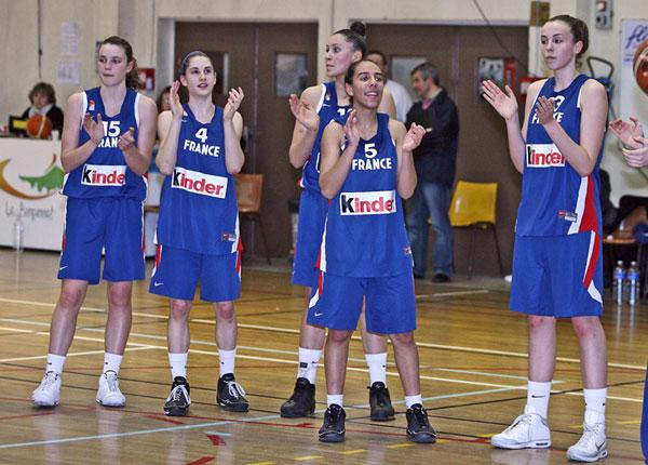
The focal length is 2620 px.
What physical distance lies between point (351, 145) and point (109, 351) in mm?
2632

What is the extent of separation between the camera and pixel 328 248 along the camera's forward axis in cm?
1267

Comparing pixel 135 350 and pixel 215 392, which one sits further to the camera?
pixel 135 350

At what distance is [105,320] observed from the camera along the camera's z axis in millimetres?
21051

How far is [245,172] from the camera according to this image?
33.0 meters

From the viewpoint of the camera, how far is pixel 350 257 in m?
12.5

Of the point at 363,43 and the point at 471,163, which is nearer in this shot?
the point at 363,43

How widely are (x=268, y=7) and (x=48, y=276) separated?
6266mm

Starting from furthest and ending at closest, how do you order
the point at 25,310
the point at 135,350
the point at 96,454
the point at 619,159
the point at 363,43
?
1. the point at 619,159
2. the point at 25,310
3. the point at 135,350
4. the point at 363,43
5. the point at 96,454

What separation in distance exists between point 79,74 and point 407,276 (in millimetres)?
22537

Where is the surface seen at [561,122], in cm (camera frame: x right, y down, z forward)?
(113, -52, 1250)

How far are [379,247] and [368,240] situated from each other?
0.20ft

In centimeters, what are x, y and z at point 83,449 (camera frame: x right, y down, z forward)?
(-110, 99, 1196)

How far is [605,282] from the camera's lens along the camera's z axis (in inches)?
1080

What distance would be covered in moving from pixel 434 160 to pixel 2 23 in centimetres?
990

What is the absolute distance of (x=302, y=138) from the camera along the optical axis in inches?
546

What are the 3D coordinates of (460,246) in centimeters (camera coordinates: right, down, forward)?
(158, 16, 3037)

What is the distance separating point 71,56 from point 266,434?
73.7 ft

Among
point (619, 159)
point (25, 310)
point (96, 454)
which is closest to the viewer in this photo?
point (96, 454)

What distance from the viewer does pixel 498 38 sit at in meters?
29.8

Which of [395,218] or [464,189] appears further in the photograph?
[464,189]

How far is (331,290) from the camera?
1262 centimetres

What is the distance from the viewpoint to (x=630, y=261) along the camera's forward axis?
27.1m
